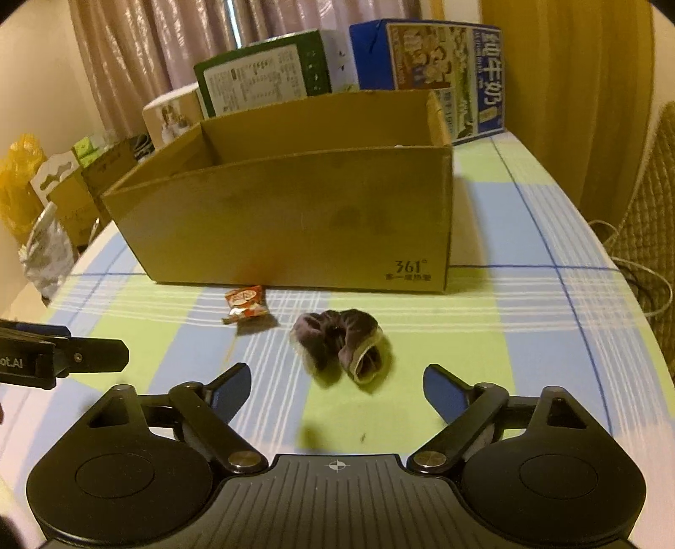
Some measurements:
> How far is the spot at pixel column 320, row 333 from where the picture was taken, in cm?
about 21.3 centimeters
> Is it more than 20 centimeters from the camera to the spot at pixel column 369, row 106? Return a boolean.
true
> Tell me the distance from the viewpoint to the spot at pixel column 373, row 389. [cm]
about 21.4 centimeters
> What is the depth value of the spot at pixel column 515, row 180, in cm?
about 38.5 centimeters
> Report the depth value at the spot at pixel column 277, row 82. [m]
about 0.374 meters
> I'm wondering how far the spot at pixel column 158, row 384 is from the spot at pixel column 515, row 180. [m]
about 0.504 meters
